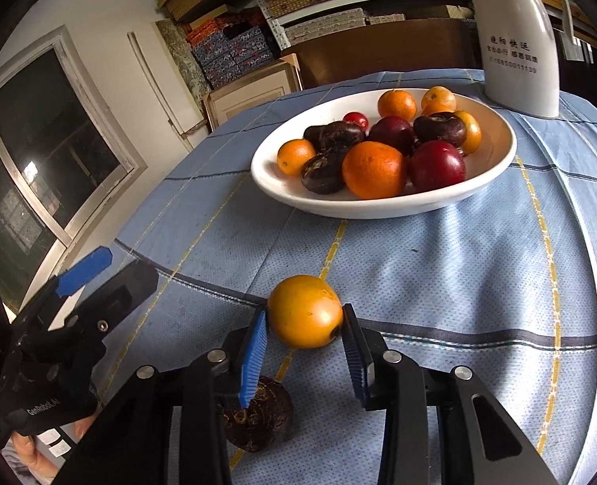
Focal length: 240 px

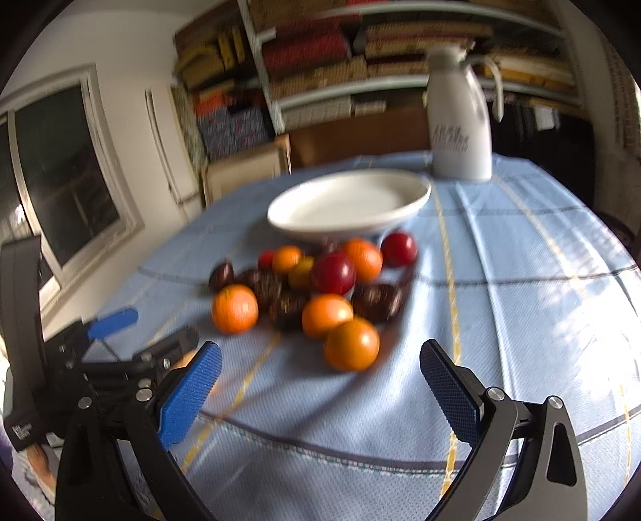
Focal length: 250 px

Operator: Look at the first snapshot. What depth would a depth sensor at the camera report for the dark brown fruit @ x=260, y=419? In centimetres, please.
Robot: Around 8.7 centimeters.
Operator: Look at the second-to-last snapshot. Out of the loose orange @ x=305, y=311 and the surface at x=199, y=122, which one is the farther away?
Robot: The surface at x=199, y=122.
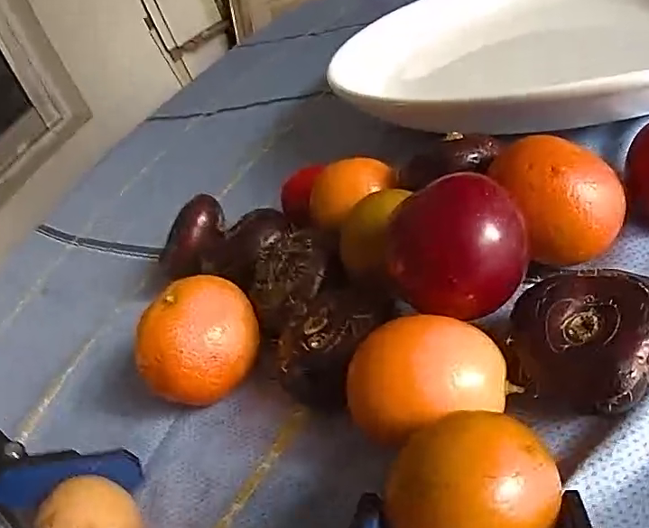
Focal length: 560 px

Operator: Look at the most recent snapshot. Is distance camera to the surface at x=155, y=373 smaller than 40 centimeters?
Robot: Yes.
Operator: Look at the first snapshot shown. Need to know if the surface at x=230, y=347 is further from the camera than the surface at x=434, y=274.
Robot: No.
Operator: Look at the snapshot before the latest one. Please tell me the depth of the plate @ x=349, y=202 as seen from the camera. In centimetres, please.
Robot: Around 40.9 centimeters.
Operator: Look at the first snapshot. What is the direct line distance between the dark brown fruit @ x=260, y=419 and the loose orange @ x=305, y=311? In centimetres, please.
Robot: Around 5.5 centimeters.
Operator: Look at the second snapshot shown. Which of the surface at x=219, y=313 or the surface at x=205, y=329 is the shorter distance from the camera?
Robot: The surface at x=219, y=313.
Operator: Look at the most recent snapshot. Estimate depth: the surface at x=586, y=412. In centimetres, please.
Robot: Around 11.7 centimeters.
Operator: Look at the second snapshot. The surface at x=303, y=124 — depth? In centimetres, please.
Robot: Around 120.2 centimeters.
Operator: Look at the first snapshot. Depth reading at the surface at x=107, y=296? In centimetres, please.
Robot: Around 7.7 centimeters.
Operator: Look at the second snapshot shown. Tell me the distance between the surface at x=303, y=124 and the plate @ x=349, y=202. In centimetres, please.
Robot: Around 107.6 centimeters.
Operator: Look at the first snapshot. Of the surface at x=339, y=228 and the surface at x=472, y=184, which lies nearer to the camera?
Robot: The surface at x=472, y=184.
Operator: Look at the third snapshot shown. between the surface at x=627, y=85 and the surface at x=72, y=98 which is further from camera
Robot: The surface at x=72, y=98.
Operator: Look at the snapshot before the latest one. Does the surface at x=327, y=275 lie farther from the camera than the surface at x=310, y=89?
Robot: No.
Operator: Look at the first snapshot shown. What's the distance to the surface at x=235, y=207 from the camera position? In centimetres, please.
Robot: Around 25.8 centimeters.
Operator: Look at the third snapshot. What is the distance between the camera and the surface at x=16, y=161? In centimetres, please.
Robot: Around 125.7 centimeters.
